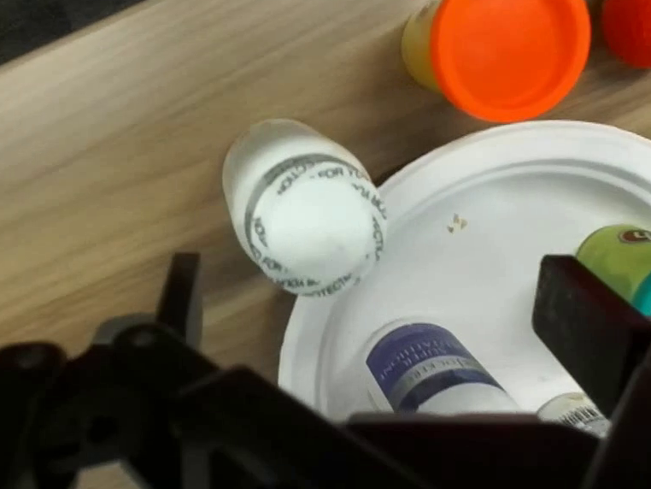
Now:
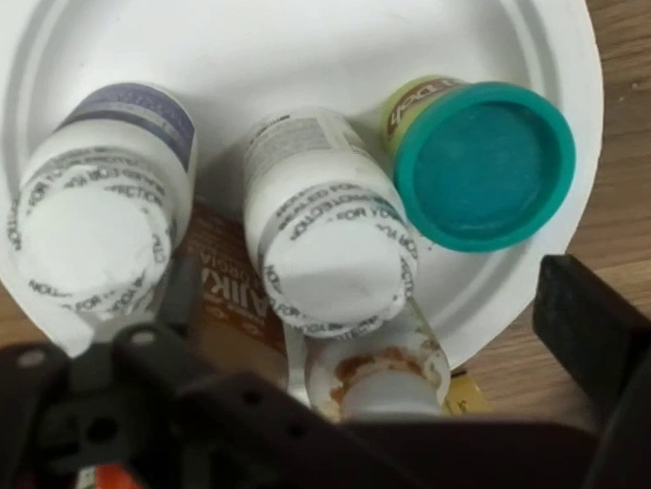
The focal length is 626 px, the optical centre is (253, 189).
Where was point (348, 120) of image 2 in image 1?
hidden
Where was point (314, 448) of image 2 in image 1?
on the gripper
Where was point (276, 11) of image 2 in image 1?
[488, 257]
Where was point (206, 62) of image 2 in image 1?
[439, 306]
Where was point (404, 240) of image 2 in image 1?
out of view
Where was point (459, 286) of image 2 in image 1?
out of view
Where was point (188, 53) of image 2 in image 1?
[424, 302]
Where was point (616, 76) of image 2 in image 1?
out of view
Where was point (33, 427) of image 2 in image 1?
on the gripper
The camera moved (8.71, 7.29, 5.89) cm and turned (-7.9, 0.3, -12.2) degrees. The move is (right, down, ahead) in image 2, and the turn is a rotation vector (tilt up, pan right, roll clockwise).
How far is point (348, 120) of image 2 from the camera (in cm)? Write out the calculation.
In image 1: hidden, so can't triangulate
Estimated depth ≈ 22.8 cm
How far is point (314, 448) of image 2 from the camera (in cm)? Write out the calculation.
In image 1: it moves with the camera, so can't triangulate
Estimated depth ≈ 8.1 cm
